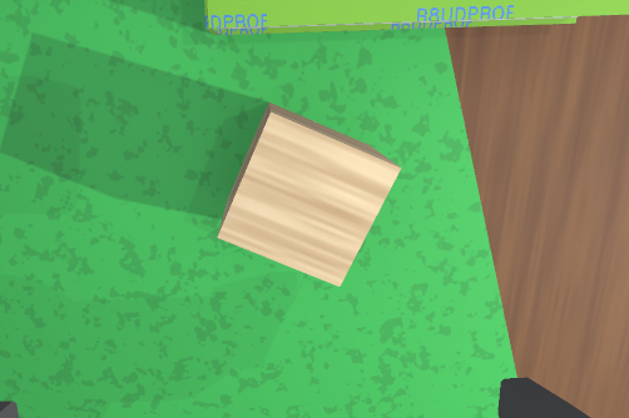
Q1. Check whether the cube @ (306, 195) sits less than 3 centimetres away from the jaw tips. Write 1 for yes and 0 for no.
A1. 0

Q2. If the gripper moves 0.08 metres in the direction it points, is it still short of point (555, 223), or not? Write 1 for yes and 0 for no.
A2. 1

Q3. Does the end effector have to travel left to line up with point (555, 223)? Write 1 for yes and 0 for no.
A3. 0

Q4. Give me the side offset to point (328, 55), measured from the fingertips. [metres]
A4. 0.028 metres to the right

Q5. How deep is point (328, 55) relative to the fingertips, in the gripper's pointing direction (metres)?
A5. about 0.099 metres

